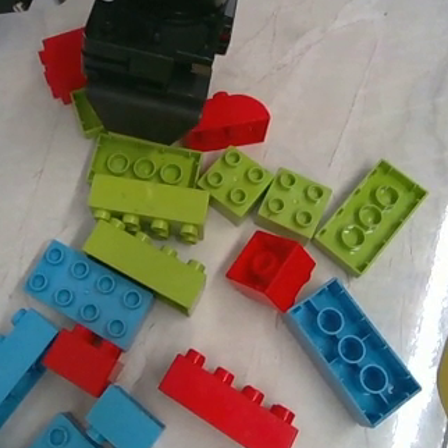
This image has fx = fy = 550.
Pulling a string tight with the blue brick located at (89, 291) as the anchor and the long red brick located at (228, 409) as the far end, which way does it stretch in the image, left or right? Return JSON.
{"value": "right"}
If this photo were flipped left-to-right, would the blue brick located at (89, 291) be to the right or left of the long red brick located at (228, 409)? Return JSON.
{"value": "right"}
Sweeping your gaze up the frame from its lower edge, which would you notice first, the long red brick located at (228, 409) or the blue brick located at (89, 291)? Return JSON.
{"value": "the long red brick"}
